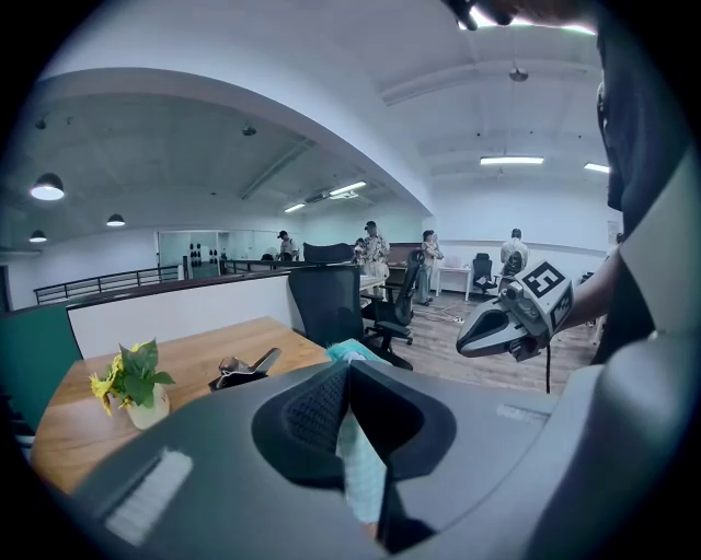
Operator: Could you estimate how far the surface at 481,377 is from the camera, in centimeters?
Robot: 117.5 cm
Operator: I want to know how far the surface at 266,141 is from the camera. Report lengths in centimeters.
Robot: 241.7 cm
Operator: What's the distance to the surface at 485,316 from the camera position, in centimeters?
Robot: 22.4 cm
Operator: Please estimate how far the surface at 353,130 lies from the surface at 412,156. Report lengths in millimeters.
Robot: 1820 mm
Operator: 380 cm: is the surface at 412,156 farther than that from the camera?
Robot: No
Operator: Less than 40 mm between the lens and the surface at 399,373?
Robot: No
